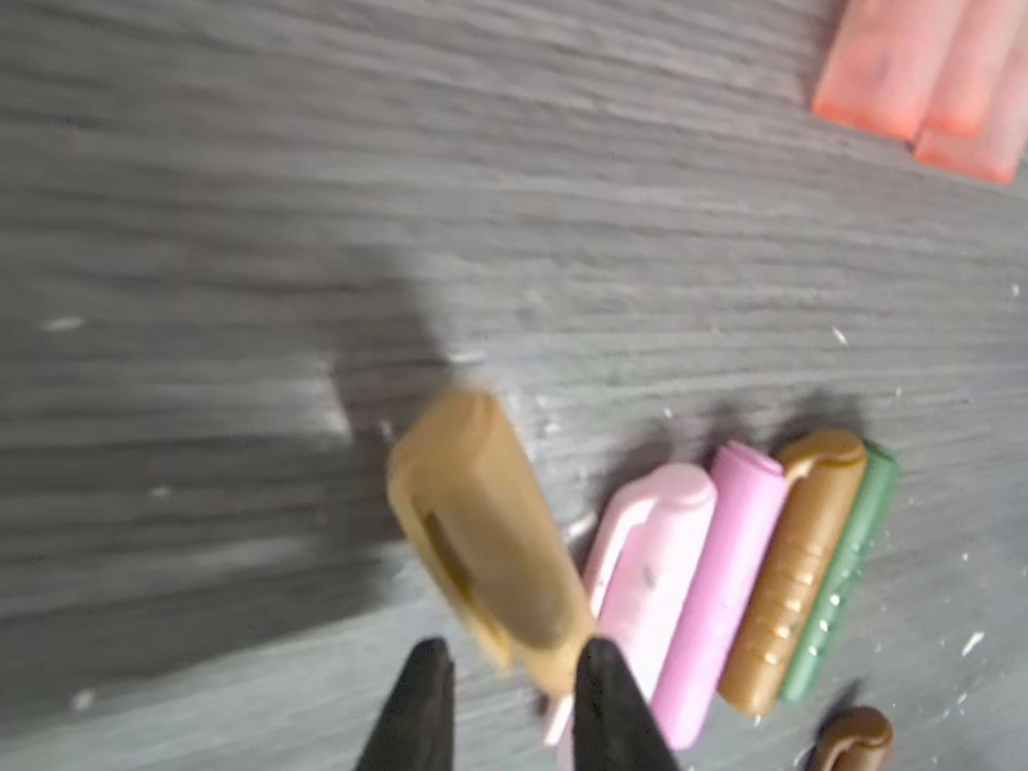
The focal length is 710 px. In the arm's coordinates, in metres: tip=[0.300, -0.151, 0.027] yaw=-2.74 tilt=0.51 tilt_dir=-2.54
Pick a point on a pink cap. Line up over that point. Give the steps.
Pink cap: at (635, 576)
Going straight down, the gripper lands at: (443, 592)
Error right in the picture ≈ 0.030 m
Error up in the picture ≈ -0.002 m
Picture right, in the arm's axes = (cos(yaw), sin(yaw)) = (cos(-2.74), sin(-2.74)) = (-0.920, -0.391)
Picture up, in the arm's axes = (-sin(yaw), cos(yaw)) = (0.391, -0.920)
Move = error right × picture right + error up × picture up = 0.030 × (-0.920, -0.391) + (-0.002) × (0.391, -0.920) = (-0.028, -0.010) m
New position = tip + move = (0.300, -0.151) + (-0.028, -0.010) = (0.272, -0.161) m
Distance to move = √((-0.028)² + (-0.010)²) = 0.030 m
Lined up before moving (within 0.02 m)? 0.030 ≥ 0.02, so no
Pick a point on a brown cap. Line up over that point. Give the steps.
Brown cap: at (825, 461)
Going straight down, the gripper lands at: (443, 592)
Error right in the picture ≈ 0.075 m
Error up in the picture ≈ 0.004 m
Picture right, in the arm's axes = (cos(yaw), sin(yaw)) = (cos(-2.74), sin(-2.74)) = (-0.920, -0.391)
Picture up, in the arm's axes = (-sin(yaw), cos(yaw)) = (0.391, -0.920)
Move = error right × picture right + error up × picture up = 0.075 × (-0.920, -0.391) + 0.004 × (0.391, -0.920) = (-0.067, -0.033) m
New position = tip + move = (0.300, -0.151) + (-0.067, -0.033) = (0.233, -0.184) m
Distance to move = √((-0.067)² + (-0.033)²) = 0.075 m
Lined up before moving (within 0.02 m)? 0.075 ≥ 0.02, so no
